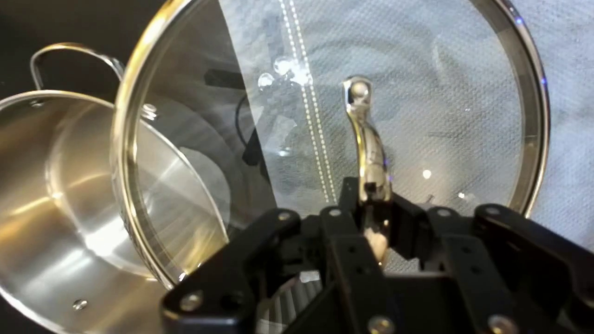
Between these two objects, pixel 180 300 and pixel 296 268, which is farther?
pixel 296 268

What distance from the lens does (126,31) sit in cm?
34.1

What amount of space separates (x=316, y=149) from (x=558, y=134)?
0.230m

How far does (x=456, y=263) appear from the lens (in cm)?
9.2

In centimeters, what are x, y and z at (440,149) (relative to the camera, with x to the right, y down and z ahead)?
(14.2, -1.9, 34.1)

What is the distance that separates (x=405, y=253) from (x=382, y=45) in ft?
0.832

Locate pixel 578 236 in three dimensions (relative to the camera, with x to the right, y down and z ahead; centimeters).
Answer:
(28.9, 7.1, 35.3)

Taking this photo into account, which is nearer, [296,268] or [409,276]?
[409,276]

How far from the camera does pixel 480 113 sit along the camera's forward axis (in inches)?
12.80

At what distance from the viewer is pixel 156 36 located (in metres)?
0.168

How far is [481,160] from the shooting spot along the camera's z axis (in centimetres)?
34.0

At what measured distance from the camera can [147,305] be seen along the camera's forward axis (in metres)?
0.387

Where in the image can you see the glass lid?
(320,116)

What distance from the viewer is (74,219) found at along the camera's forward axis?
1.331 feet

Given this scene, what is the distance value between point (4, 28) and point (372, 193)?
429mm

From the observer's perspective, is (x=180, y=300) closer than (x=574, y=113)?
Yes

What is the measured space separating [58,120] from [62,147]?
38 millimetres

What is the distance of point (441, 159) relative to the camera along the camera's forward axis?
13.53 inches
